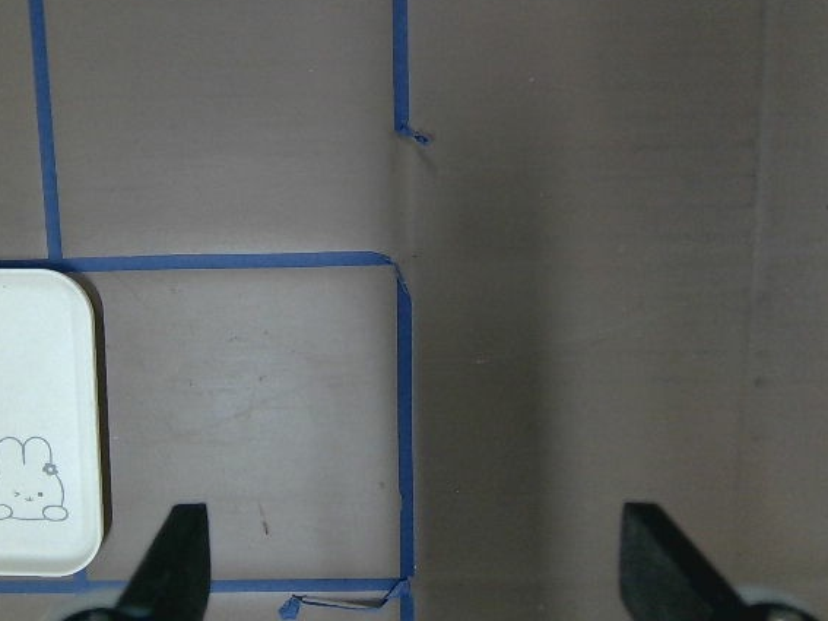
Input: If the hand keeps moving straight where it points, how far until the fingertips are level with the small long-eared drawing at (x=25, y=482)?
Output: Still 12.2 in.
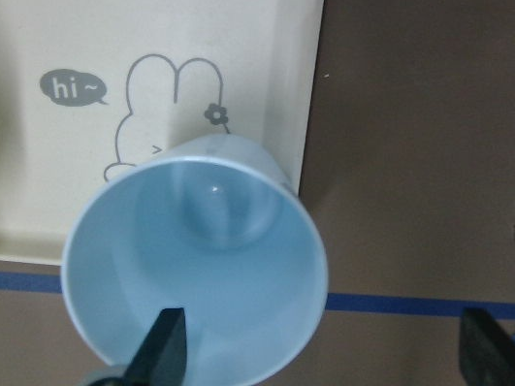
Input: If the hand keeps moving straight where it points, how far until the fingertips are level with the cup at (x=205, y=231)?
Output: Still 2.1 in.
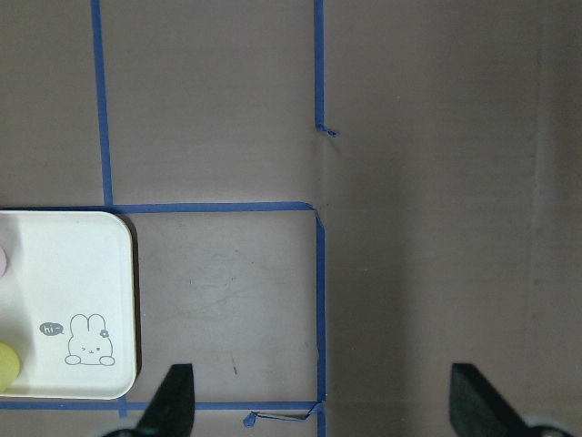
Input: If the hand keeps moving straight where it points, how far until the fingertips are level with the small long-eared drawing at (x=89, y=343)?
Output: Still 12.7 in.
